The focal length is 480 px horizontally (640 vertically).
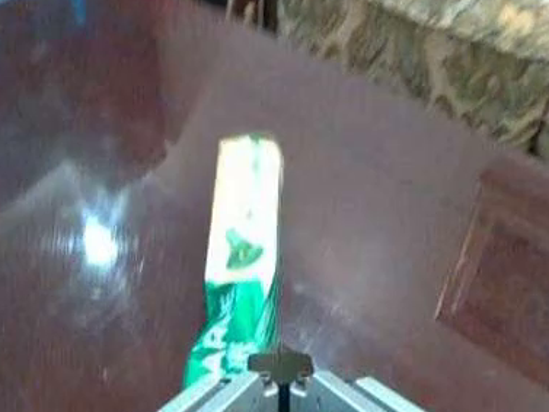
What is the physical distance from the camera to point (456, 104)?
0.860 metres

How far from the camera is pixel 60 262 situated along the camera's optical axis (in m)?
0.350

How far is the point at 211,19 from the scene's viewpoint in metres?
0.606

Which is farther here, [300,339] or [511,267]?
[511,267]

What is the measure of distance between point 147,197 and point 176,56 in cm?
19.4

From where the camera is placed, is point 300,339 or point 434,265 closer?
point 300,339

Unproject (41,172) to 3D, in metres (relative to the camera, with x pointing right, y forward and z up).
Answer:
(-0.207, 0.409, 0.022)

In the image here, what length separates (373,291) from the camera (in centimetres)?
36.2

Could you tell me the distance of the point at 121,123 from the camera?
46.2 centimetres

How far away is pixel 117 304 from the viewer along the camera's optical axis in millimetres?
331

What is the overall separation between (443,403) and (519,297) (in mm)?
110

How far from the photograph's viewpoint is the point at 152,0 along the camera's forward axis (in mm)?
629

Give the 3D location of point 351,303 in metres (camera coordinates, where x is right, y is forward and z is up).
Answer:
(0.057, 0.354, -0.054)

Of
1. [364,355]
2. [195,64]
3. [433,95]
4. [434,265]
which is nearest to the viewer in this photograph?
[364,355]

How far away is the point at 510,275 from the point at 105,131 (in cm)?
37.1

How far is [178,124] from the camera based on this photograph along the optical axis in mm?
469

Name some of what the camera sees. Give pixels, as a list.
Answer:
- green packet (242, 248)
